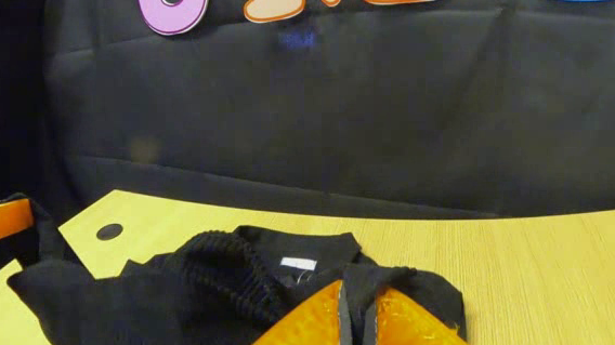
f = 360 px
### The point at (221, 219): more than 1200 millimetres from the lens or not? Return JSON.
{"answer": false}

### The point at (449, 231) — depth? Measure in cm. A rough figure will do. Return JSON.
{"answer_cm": 44}

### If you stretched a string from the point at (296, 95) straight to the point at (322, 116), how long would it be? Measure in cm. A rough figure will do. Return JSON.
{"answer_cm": 6}

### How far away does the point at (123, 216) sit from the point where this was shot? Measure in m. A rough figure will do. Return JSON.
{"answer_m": 0.60}

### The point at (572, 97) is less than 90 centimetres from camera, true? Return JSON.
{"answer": true}

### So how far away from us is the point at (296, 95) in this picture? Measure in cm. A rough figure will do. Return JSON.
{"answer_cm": 60}

